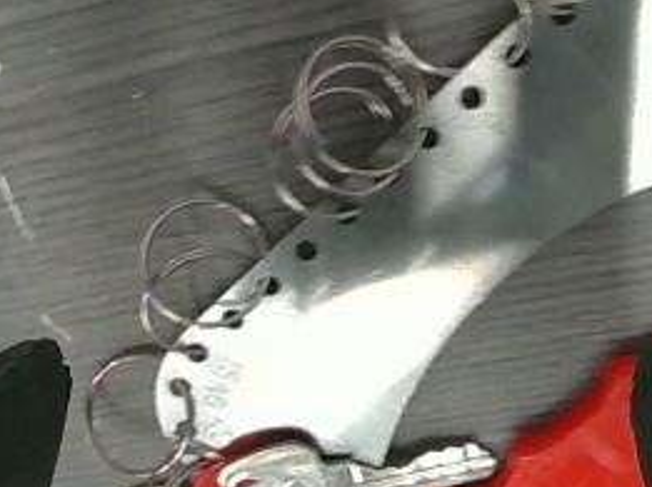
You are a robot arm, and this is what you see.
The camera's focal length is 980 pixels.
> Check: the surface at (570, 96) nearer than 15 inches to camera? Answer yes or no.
Yes
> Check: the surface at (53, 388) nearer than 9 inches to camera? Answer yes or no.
Yes
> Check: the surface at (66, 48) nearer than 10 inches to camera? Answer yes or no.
Yes
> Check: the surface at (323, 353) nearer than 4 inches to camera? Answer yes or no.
No
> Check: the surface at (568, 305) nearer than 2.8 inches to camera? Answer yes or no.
No
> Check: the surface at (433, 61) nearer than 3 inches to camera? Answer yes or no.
No
